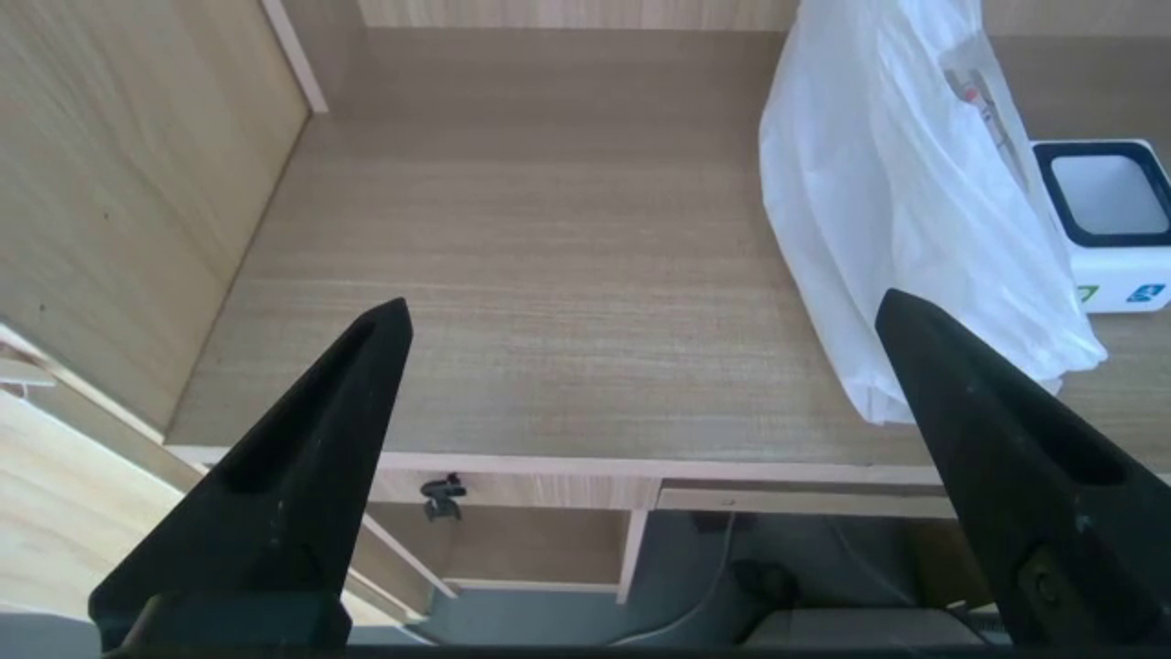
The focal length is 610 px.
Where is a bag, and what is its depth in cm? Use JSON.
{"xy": [908, 207], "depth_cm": 30.5}
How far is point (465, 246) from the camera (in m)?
0.441
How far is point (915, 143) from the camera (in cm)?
29.4
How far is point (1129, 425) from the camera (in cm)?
36.6
